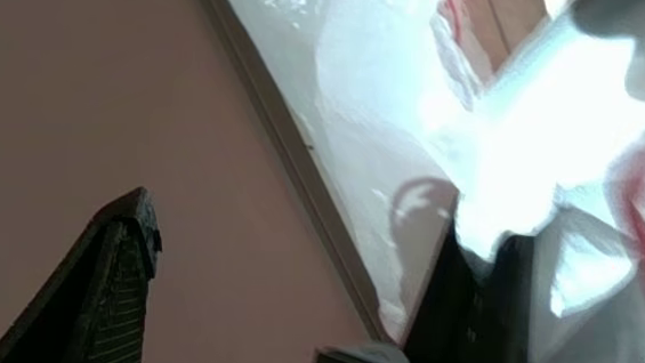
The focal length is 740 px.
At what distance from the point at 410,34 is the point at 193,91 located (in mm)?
366

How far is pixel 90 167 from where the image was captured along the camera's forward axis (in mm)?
705

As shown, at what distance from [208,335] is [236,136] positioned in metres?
0.21

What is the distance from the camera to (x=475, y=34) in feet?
1.84

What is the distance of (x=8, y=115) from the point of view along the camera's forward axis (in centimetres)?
66.7

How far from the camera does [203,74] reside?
2.598ft

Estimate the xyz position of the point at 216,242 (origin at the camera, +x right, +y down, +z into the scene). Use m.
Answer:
(-0.108, 0.064, 0.769)

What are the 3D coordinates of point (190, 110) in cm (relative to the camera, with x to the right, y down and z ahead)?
(-13.4, -7.1, 77.6)

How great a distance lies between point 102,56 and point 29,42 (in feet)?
0.21

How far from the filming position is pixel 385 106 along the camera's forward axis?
19.37 inches

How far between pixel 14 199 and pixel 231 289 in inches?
8.88

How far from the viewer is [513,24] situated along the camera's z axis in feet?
1.76

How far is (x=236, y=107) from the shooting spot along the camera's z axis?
0.81 metres

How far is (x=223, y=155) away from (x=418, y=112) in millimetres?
363

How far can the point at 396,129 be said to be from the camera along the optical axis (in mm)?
496

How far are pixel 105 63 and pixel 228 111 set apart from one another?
135 mm

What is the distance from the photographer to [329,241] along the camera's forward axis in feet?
2.82

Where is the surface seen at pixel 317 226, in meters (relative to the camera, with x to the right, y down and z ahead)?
(-0.004, 0.053, 0.854)
